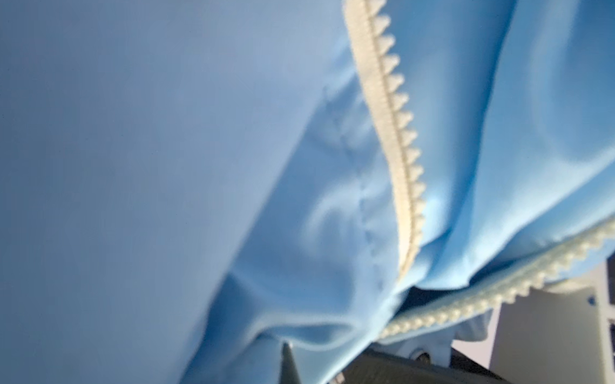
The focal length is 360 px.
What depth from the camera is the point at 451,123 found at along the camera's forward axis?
0.080 m

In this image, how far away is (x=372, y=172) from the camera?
0.269 ft

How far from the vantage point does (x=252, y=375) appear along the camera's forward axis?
0.260 ft

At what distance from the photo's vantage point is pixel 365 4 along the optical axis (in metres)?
0.063

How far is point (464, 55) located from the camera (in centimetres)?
7.3

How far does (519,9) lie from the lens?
0.229 feet

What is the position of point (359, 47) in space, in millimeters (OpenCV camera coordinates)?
(9, -25, 66)

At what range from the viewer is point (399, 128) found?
7.6 cm

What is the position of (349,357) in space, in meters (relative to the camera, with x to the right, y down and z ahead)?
(0.009, 0.039, 0.102)

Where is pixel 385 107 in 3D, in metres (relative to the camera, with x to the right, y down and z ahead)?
(0.014, -0.016, 0.073)

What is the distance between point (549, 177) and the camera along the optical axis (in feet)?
0.259

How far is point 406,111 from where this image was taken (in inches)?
2.97
